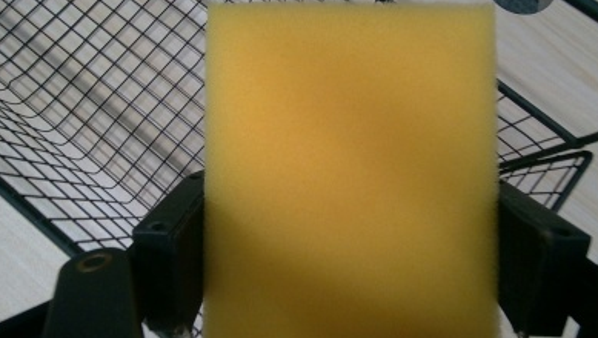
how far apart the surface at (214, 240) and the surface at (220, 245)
0.2 centimeters.
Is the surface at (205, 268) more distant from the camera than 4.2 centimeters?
Yes.
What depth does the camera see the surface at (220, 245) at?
7.7 centimeters.
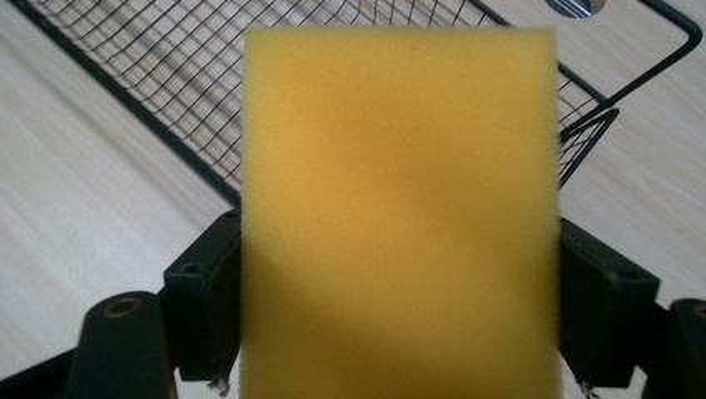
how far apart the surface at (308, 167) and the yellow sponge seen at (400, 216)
2.2 centimeters.
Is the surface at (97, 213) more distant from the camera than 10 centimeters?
Yes.
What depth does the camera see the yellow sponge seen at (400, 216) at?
7.5 centimeters.
